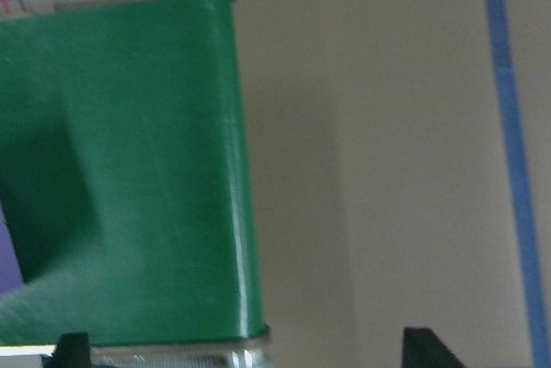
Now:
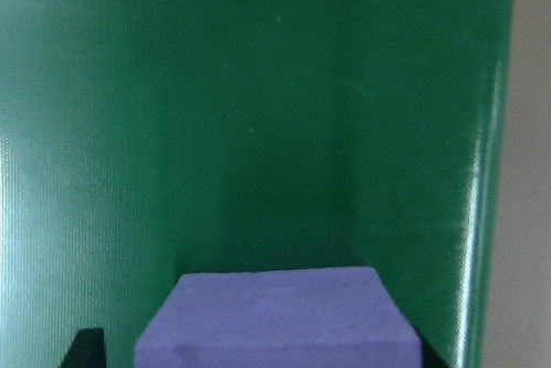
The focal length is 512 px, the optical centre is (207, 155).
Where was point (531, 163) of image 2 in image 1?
[356, 131]
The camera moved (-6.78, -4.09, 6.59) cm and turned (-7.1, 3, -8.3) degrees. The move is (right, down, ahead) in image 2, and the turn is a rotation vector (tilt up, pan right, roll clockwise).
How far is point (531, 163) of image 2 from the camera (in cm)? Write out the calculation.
In image 1: (356, 131)
Lens distortion: small
With the camera's turn undone = (356, 131) rotated by (7.1, -3, 8.3) degrees = (335, 88)
Shift in x = 335 − 531 = -196 px
Pixels from centre = 335 − 207 = 128 px
Depth = (focal length × move right − pixels from centre × move ahead) / shift = (512 × (-6.78) − 128 × 6.59) / (-196) = (-3471.36 − 843.52) / (-196) = -4314.88 / (-196) = 22.0 cm
